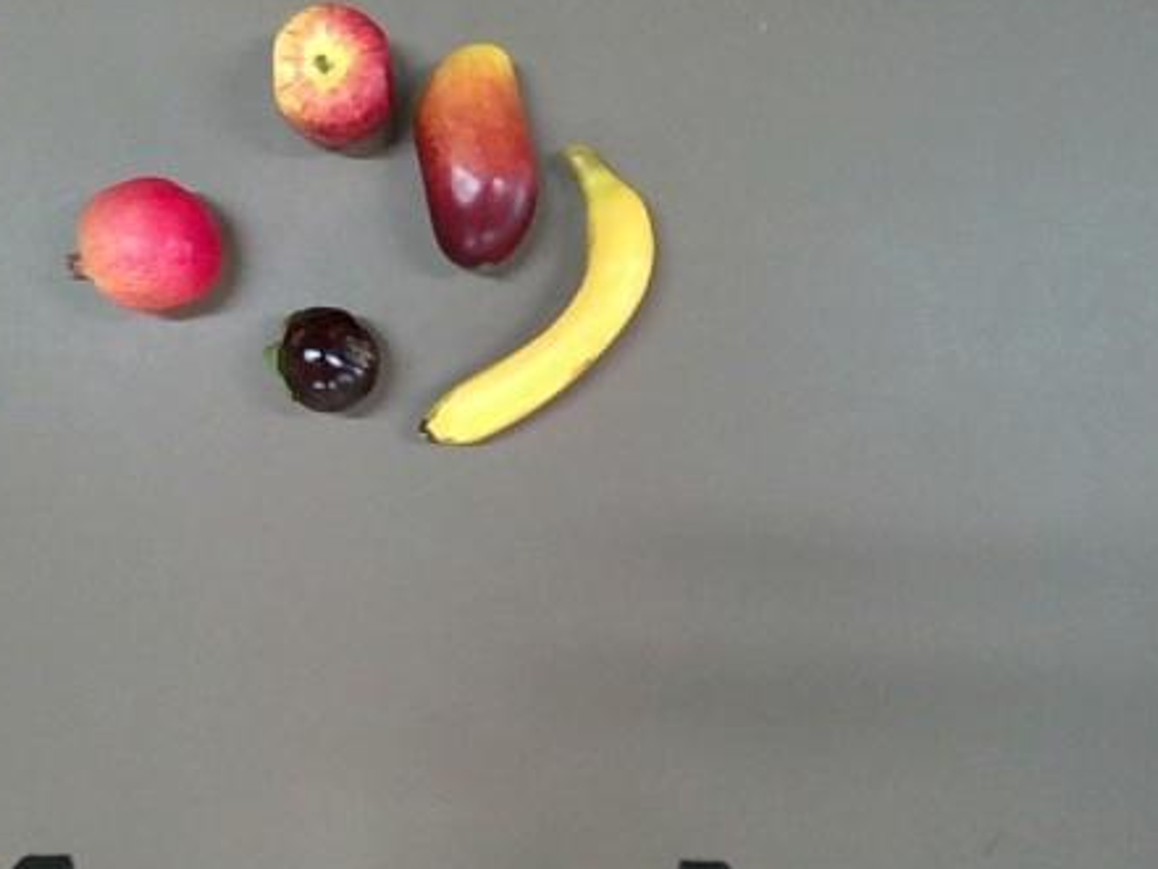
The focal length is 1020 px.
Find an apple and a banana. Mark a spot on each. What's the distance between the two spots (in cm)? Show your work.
Apple: pixel (332, 80), depth ≈ 54.5 cm
Banana: pixel (571, 318), depth ≈ 58.0 cm
Difference in the image plane ≈ 18.0 cm
Depth difference = 58.0 − 54.5 = 3.5 cm
Distance = √(difference in the image plane² + depth difference²) = √(18.0² + 3.5²) = 18.3 cm
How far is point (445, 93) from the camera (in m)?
0.556
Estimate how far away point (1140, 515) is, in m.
0.618
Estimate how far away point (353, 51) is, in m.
0.542
